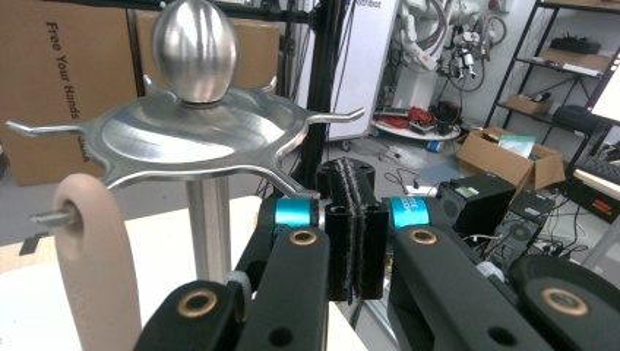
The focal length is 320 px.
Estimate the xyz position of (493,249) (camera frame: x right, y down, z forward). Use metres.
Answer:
(0.878, 0.358, 1.514)

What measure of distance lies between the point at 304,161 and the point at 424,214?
1.440 m

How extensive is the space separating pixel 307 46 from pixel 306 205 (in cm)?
137.3

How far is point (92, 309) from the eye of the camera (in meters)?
0.094

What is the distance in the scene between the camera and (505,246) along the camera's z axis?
1.470 meters

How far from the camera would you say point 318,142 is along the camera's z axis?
4.834 ft

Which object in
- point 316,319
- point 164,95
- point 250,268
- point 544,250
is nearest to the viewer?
point 316,319

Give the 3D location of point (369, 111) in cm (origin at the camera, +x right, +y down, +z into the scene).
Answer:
(46.3, -49.4, 249.9)

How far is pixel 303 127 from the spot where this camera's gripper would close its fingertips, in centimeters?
2.8

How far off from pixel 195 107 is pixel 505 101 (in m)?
3.216

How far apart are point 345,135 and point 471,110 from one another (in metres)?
1.436

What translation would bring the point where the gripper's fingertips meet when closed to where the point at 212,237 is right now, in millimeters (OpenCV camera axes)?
(-56, 24, 43)

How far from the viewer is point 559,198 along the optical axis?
2.308 meters

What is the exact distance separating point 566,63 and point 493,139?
71.3 centimetres

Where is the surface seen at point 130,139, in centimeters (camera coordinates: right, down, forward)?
(-6.1, -1.2, 10.8)

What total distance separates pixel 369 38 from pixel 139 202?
176.0 centimetres

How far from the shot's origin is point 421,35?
8.370 ft

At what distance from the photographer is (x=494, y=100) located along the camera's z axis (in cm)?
282.3

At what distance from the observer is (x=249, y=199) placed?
2.517 ft

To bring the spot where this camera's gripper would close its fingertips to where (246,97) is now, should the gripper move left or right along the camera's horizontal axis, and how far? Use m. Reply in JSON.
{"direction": "left", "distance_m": 0.037}

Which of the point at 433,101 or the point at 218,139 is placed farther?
the point at 433,101

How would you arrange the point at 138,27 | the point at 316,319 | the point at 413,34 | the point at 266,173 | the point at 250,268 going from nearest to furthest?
the point at 316,319 < the point at 250,268 < the point at 266,173 < the point at 138,27 < the point at 413,34

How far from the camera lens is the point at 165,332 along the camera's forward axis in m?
0.049

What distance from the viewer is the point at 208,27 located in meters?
0.110

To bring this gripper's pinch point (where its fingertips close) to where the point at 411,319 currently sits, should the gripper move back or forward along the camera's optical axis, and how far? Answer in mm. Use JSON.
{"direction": "back", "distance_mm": 39}

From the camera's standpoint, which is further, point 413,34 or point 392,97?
point 392,97

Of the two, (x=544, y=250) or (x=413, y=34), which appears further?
(x=413, y=34)
